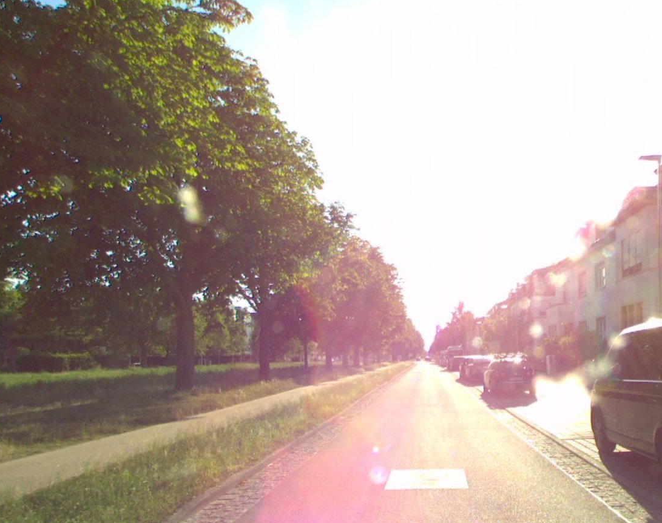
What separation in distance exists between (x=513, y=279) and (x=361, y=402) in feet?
82.6

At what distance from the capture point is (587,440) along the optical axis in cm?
993

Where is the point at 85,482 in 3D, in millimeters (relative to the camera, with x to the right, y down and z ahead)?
(-2913, 2650, 7312)

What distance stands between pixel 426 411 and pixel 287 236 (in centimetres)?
695

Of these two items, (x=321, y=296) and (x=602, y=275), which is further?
(x=602, y=275)

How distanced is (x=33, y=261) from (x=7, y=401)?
7516 mm

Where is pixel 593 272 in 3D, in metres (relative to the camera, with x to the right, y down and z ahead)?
(15.47, 0.53, 32.92)

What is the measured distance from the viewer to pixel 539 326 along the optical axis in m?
51.4

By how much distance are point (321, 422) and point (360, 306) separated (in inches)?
1328

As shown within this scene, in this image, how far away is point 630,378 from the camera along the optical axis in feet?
23.9

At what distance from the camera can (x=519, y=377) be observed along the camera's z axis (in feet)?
68.4

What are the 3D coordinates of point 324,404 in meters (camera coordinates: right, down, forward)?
(-0.10, 3.85, 15.81)

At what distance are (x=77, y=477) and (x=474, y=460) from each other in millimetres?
5292

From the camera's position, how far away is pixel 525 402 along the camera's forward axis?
722 inches

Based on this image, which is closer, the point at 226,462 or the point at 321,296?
the point at 226,462

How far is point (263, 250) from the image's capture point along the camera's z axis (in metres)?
20.6

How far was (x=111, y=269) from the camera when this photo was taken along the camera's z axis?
19151 millimetres

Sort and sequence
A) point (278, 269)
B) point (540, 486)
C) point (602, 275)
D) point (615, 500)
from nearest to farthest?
point (615, 500) < point (540, 486) < point (278, 269) < point (602, 275)

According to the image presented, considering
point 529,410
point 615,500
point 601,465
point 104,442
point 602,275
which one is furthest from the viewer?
point 602,275

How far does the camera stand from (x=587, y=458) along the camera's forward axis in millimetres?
8105

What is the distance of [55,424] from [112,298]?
7426mm

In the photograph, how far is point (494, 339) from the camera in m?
52.8

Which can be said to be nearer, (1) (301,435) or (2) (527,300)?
(1) (301,435)
